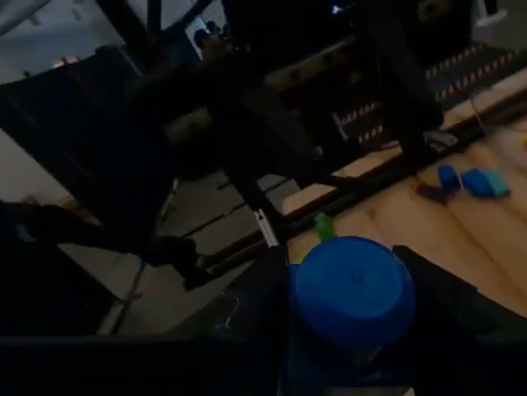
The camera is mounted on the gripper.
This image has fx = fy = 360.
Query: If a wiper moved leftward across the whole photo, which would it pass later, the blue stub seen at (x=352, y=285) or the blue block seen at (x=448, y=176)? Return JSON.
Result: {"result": "the blue stub"}
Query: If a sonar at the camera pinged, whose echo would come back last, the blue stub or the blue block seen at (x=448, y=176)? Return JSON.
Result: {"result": "the blue block"}
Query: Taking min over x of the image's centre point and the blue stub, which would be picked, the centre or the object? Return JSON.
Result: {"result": "the centre"}
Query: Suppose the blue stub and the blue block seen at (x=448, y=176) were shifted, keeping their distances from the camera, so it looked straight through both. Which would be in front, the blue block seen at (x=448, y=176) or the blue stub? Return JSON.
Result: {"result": "the blue stub"}
